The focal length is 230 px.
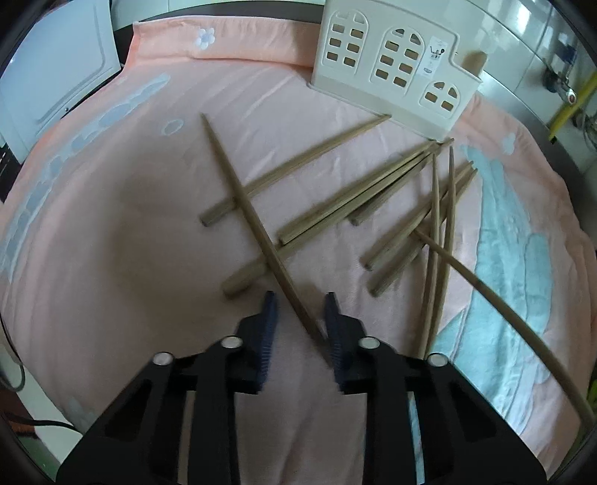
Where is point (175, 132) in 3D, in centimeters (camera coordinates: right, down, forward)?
(-12.1, -10.5, 18.1)

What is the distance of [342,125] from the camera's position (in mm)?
211

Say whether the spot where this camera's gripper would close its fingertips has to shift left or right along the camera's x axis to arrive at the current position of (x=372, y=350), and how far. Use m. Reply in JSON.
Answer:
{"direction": "right", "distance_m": 0.025}

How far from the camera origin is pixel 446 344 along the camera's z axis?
123 millimetres

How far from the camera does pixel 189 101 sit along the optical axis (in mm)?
210

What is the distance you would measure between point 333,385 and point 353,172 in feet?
0.508

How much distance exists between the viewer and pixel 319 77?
0.758 feet

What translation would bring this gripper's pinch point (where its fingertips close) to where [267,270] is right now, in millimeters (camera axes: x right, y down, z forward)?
(-19, -18, 2)

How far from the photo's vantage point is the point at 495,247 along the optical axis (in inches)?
6.59

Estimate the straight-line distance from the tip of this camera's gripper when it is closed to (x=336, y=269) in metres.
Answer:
0.029

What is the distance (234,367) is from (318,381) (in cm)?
6.0

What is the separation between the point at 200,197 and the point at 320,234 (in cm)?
8.8

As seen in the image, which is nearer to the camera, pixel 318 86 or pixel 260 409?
pixel 260 409

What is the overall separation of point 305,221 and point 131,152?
0.600 ft

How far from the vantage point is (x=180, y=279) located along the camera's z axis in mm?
122

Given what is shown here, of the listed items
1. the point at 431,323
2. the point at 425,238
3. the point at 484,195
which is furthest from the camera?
the point at 484,195

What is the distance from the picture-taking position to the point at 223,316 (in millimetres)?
117

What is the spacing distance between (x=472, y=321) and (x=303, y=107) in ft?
0.844

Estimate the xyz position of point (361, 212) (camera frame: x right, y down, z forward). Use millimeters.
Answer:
(43, -21, 159)

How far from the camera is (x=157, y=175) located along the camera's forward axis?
0.155 metres

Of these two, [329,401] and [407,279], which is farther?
[407,279]

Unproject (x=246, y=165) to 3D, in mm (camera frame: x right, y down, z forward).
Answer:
(-42, -59, 168)

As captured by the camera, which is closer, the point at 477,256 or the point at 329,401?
the point at 329,401

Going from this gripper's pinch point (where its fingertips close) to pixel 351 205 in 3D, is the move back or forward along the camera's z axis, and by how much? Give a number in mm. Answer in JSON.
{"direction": "forward", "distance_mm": 31}

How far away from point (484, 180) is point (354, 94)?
19.9 cm

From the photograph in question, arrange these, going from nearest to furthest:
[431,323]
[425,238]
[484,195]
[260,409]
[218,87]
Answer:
1. [260,409]
2. [431,323]
3. [425,238]
4. [484,195]
5. [218,87]

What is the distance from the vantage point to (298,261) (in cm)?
13.8
